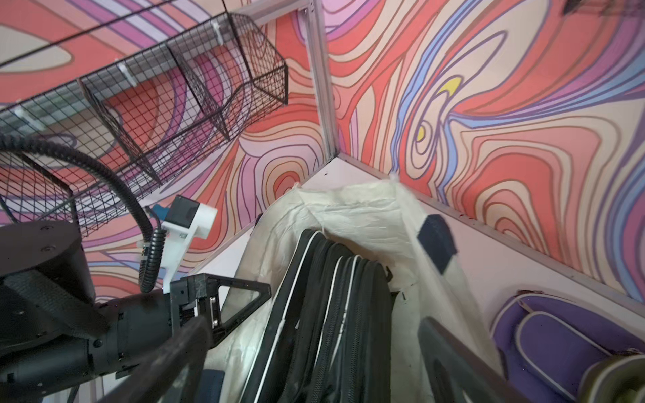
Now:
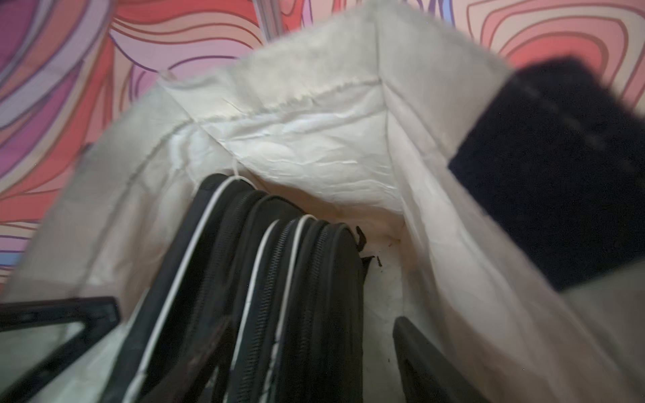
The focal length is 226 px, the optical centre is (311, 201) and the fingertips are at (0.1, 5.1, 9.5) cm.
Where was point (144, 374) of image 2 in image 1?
[284, 320]
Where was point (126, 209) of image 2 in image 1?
[270, 244]
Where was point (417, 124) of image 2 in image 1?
[407, 221]
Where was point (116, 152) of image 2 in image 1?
[269, 217]
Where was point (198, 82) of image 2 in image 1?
[315, 191]
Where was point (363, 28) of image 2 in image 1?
[389, 185]
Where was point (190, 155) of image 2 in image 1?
[297, 218]
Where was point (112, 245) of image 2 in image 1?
[266, 261]
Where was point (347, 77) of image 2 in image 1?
[383, 197]
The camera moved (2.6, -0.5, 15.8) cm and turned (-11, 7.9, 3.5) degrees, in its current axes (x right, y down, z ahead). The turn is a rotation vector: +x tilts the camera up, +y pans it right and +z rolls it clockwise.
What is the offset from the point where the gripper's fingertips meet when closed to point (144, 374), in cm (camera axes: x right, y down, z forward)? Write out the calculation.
Same point in image 1: (284, 320)
Lens distortion: small
Without the rotation = (284, 320) rotated by (11, -7.9, -3.5) degrees = (261, 273)
Parallax in x = 261 - 144 = 117 px
Pixels from centre = 261 - 311 = -50 px
Depth = (focal length × move right - pixels from centre × move ahead) / parallax = (226 × 2.6 - (-50) × 15.8) / 117 = (587.6 - (-790)) / 117 = 1377.6 / 117 = 11.8 cm
Right of the camera ≈ -8.7 cm
Down from the camera ≈ 8.5 cm
Offset = (right, down, depth) - fingertips = (-8.7, 8.5, 11.8) - (0.1, 5.1, 9.5) = (-8.8, 3.4, 2.3) cm
Between the fingers? no
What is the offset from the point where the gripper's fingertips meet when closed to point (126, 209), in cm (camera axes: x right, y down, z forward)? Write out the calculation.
Same point in image 1: (270, 244)
Lens distortion: small
Without the rotation = (270, 244) rotated by (11, -7.9, -3.5) degrees = (239, 204)
Parallax in x = 239 - 126 = 113 px
Pixels from centre = 239 - 311 = -72 px
Depth = (focal length × move right - pixels from centre × move ahead) / parallax = (226 × 2.6 - (-72) × 15.8) / 113 = (587.6 - (-1137.6)) / 113 = 1725.2 / 113 = 15.3 cm
Right of the camera = (x - centre x) × depth / focal length = (126 - 311) × 15.3 / 226 = -12.5 cm
Down from the camera = (y - centre y) × depth / focal length = (209 - 201) × 15.3 / 226 = 0.5 cm
Offset = (right, down, depth) - fingertips = (-12.5, 0.5, 15.3) - (0.1, 5.1, 9.5) = (-12.6, -4.6, 5.8) cm
Between the fingers? no
